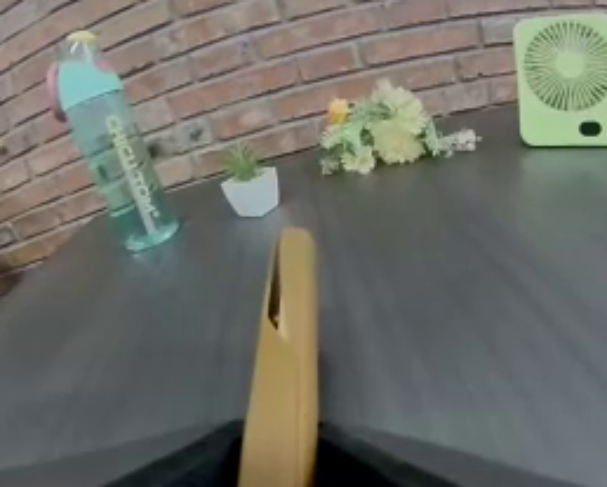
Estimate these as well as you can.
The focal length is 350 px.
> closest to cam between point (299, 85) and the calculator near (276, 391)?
the calculator near (276, 391)
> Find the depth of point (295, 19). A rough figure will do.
about 58 centimeters
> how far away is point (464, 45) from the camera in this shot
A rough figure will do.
about 61 centimeters
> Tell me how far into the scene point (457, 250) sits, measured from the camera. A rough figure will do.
about 25 centimeters
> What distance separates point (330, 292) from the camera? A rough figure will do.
about 25 centimeters
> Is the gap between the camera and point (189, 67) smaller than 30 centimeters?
no
